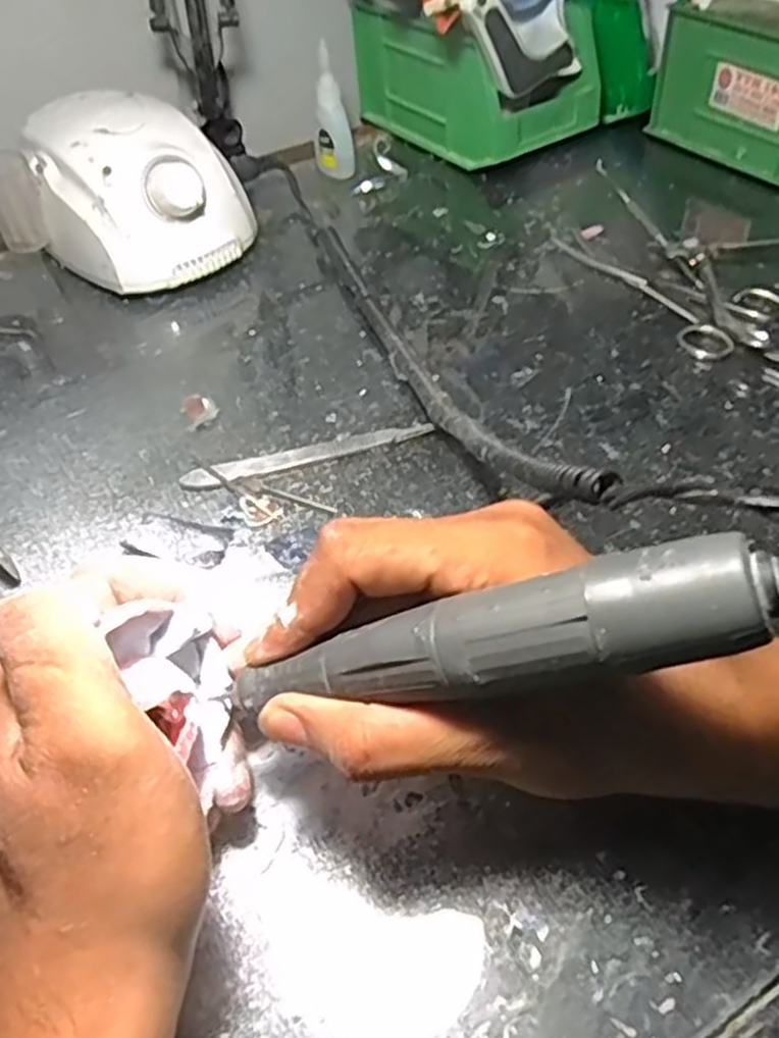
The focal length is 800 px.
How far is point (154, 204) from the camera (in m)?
0.45
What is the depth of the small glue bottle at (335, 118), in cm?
56.2
